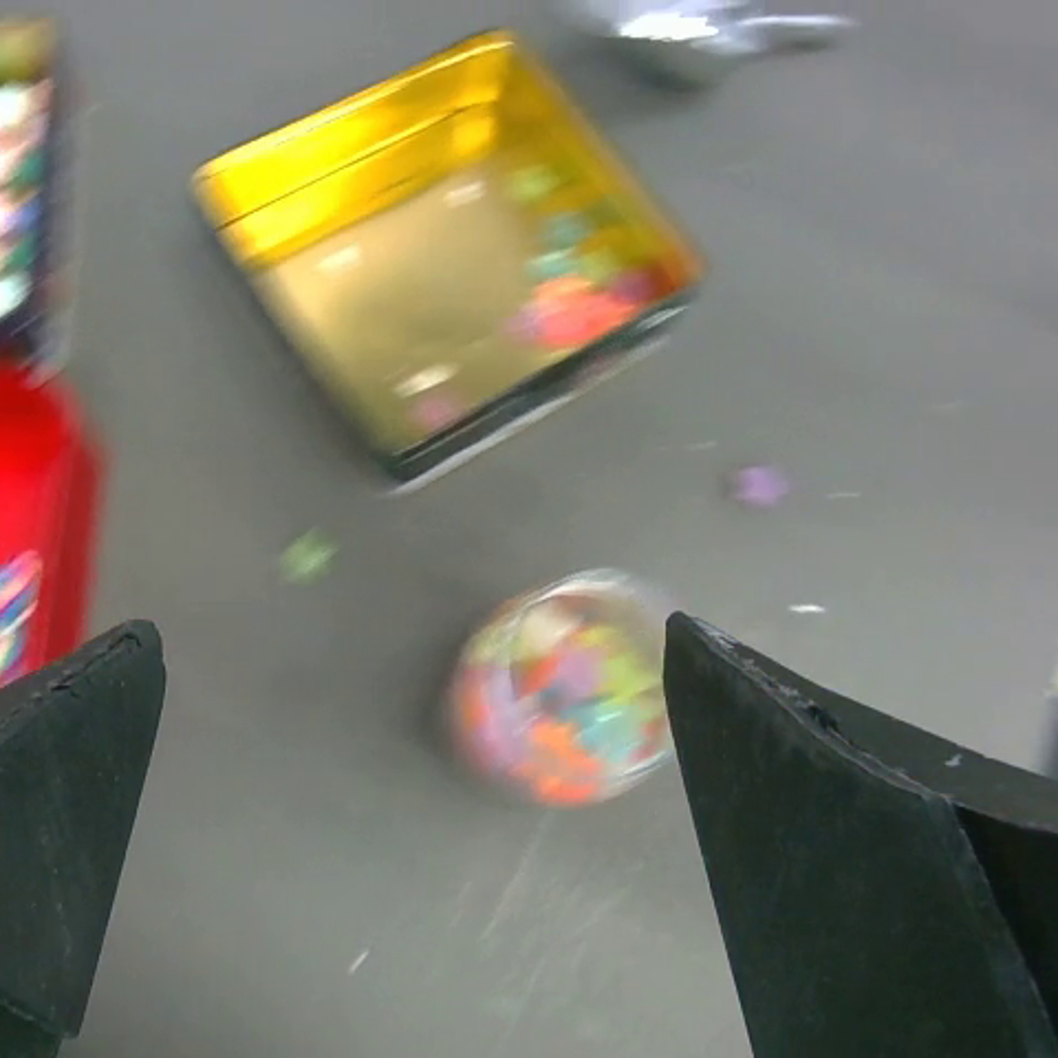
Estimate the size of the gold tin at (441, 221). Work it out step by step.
Physical size: about 17.6 cm
Edge pixels: (357, 93), (558, 399)
Apparent size = sqrt((558 - 357)^2 + (399 - 93)^2) = 366 px
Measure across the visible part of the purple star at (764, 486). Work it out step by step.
Physical size: about 3.0 cm
Edge pixels: (730, 486), (790, 486)
Apparent size = 790 - 730 = 60 px
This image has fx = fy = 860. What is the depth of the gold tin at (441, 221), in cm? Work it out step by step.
Distance = focal length * physical size / apparent size = 860 * 17.6 / 366 = 41.4 cm
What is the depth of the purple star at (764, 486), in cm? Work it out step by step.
Distance = focal length * physical size / apparent size = 860 * 3.0 / 60 = 43.0 cm
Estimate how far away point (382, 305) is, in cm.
42.7
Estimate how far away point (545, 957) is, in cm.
34.6
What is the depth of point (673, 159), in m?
0.467
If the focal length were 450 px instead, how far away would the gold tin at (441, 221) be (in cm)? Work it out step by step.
Distance = focal length * physical size / apparent size = 450 * 17.6 / 366 = 21.6 cm
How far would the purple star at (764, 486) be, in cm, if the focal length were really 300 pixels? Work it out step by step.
Distance = focal length * physical size / apparent size = 300 * 3.0 / 60 = 15.0 cm
